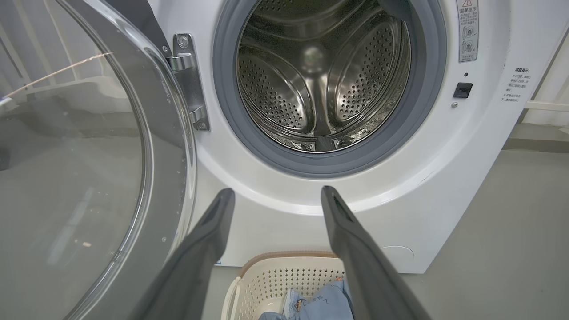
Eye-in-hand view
Q1. how about the washer at pixel [444, 177], is it farther than 30 centimeters from the camera
A1. yes

Q2. Check whether the basket at pixel [284, 275] lies at a greater depth than the drum at pixel [320, 75].
A2. no

Q3. how far away is the door at pixel [177, 155] from the camera in this shot
A3. 26.1 centimeters

Q4. Pixel [455, 76] is how far from the camera?
A4. 29.8 centimeters

Q5. Range to pixel [283, 289]?
A5. 47.7 centimeters

Q6. How much distance lies between pixel [358, 267] and the basket at pixel [284, 275], point to point?
A6. 44.8 centimeters

Q7. Camera-to-pixel [450, 154] range?
A7. 34.8 centimeters

